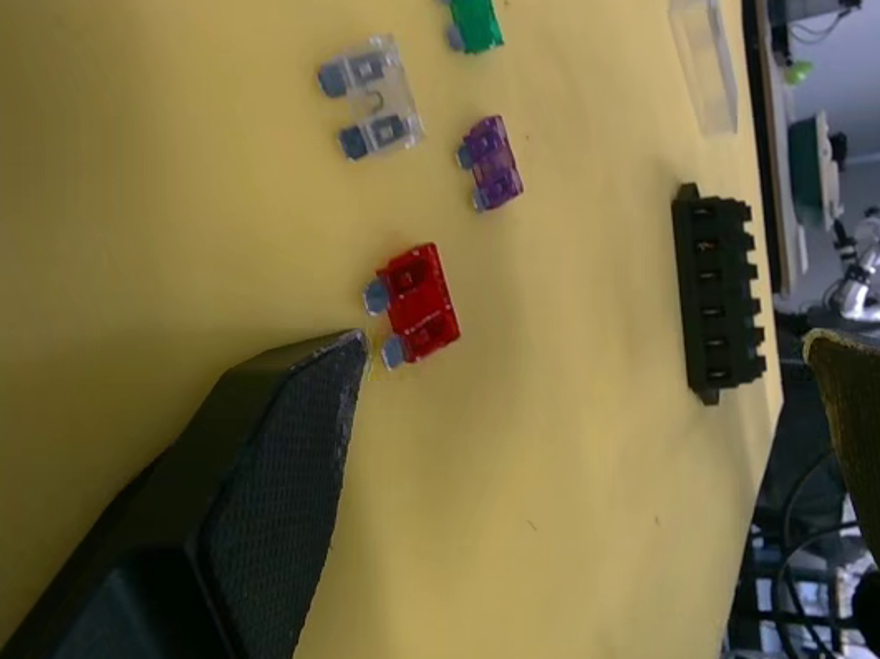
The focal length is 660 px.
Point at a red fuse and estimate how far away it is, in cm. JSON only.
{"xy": [410, 288], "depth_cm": 11.2}
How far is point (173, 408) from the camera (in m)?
0.072
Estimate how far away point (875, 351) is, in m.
0.083
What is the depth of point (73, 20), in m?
0.067
